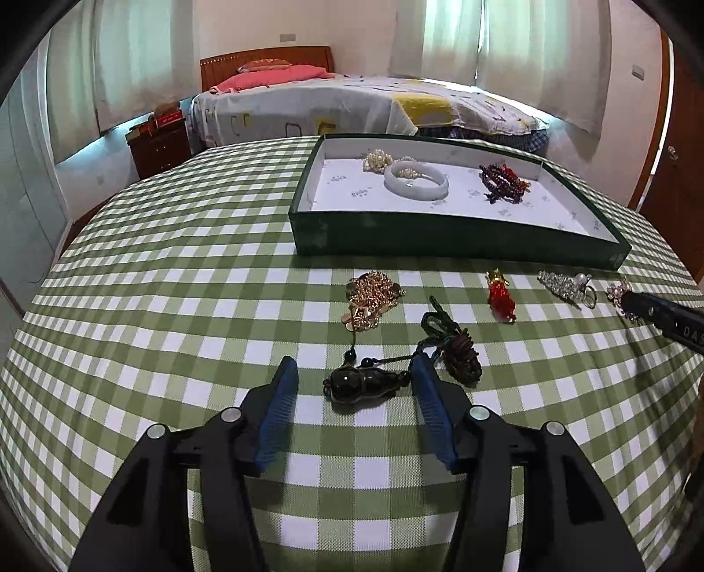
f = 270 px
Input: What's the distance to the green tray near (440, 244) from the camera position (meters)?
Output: The camera is 0.178 meters from the green tray near (440, 244).
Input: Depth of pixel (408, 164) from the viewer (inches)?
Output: It's about 10.9 inches away.
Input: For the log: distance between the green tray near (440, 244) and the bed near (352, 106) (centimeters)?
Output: Straight line: 57.2 centimeters.
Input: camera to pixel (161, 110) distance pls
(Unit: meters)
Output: Around 1.217 meters.
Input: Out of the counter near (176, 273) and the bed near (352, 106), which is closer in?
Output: The counter, it seems.
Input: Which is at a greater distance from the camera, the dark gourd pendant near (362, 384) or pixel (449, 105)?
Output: It would be pixel (449, 105).
